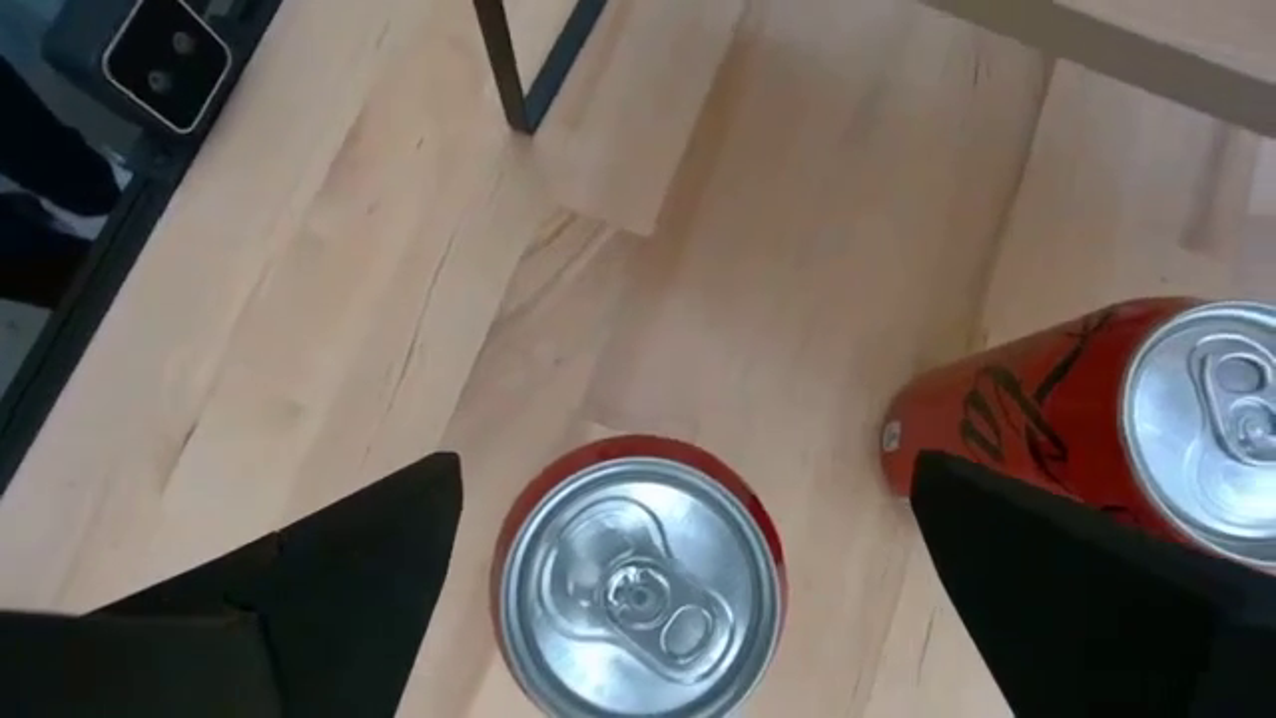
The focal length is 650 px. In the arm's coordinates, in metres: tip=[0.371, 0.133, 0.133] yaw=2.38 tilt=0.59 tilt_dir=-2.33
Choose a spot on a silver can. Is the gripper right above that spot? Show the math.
Silver can: pixel (1199, 397)
Going straight down, the gripper lands at: (684, 476)
Error right in the picture ~ 0.108 m
Error up in the picture ~ 0.016 m
Picture right, in the arm's axes = (cos(yaw), sin(yaw)) = (cos(2.38), sin(2.38)) = (-0.724, 0.690)
Picture up, in the arm's axes = (-sin(yaw), cos(yaw)) = (-0.690, -0.724)
Move = error right * picture right + error up * picture up = 0.108 * (-0.724, 0.690) + 0.016 * (-0.690, -0.724) = (-0.089, 0.063) m
Target = tip + move = (0.371, 0.133) + (-0.089, 0.063) = (0.282, 0.196) m
Distance to move = sqrt((-0.089)**2 + 0.063**2) = 0.109 m
Lined up (within 0.02 m)? 0.109 >= 0.02, so no
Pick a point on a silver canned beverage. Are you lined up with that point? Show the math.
Silver canned beverage: pixel (640, 589)
Going straight down, the gripper lands at: (684, 476)
Error right in the picture ~ -0.008 m
Error up in the picture ~ -0.022 m
Picture right, in the arm's axes = (cos(yaw), sin(yaw)) = (cos(2.38), sin(2.38)) = (-0.724, 0.690)
Picture up, in the arm's axes = (-sin(yaw), cos(yaw)) = (-0.690, -0.724)
Move = error right * picture right + error up * picture up = -0.008 * (-0.724, 0.690) + (-0.022) * (-0.690, -0.724) = (0.021, 0.010) m
Target = tip + move = (0.371, 0.133) + (0.021, 0.010) = (0.392, 0.143) m
Distance to move = sqrt(0.021**2 + 0.010**2) = 0.023 m
Lined up (within 0.02 m)? 0.023 >= 0.02, so no
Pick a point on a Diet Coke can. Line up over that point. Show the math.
Diet Coke can: pixel (1113, 409)
Going straight down, the gripper lands at: (684, 476)
Error right in the picture ~ 0.091 m
Error up in the picture ~ 0.013 m
Picture right, in the arm's axes = (cos(yaw), sin(yaw)) = (cos(2.38), sin(2.38)) = (-0.724, 0.690)
Picture up, in the arm's axes = (-sin(yaw), cos(yaw)) = (-0.690, -0.724)
Move = error right * picture right + error up * picture up = 0.091 * (-0.724, 0.690) + 0.013 * (-0.690, -0.724) = (-0.075, 0.053) m
Target = tip + move = (0.371, 0.133) + (-0.075, 0.053) = (0.296, 0.186) m
Distance to move = sqrt((-0.075)**2 + 0.053**2) = 0.092 m
Lined up to begin with (within 0.02 m)? 0.092 >= 0.02, so no
